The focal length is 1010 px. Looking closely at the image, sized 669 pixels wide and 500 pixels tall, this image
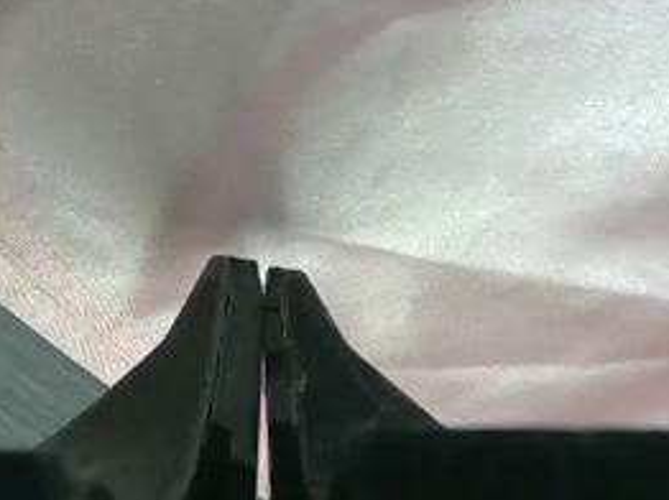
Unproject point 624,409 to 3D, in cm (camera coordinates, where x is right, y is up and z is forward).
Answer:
(6.0, -3.2, 21.4)

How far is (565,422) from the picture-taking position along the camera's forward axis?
0.214 m

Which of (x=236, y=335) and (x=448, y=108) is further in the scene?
(x=448, y=108)

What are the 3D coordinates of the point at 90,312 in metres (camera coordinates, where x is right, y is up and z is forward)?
(-0.040, -0.010, 0.164)

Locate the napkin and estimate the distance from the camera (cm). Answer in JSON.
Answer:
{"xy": [611, 26], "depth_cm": 13.4}

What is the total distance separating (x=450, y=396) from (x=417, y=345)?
0.020m

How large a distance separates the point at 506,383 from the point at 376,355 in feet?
0.097

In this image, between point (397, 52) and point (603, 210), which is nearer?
point (397, 52)

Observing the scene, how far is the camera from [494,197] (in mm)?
157

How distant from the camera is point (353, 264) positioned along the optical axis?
0.165m

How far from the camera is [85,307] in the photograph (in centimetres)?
16.3

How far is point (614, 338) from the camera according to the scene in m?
0.191

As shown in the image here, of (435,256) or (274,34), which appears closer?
(274,34)

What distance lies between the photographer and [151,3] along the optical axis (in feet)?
0.393

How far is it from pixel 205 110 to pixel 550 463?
0.106m

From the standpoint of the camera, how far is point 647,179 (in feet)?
0.520

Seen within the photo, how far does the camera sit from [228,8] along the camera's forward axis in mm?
122
